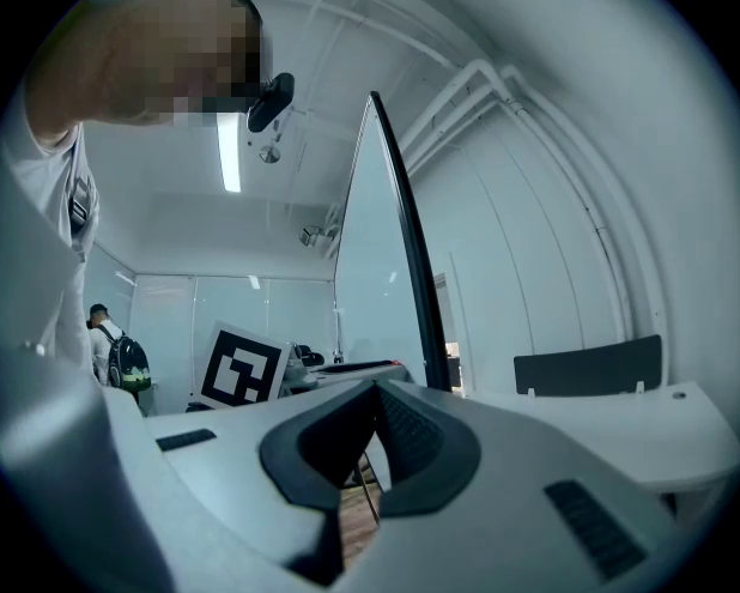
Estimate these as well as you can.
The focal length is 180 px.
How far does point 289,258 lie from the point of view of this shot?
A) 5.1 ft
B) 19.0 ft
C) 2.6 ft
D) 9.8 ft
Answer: D
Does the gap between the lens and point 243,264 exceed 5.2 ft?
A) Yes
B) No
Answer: A
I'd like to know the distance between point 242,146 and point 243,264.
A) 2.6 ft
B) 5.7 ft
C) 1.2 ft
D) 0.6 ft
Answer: B
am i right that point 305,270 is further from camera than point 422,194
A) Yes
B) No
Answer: A
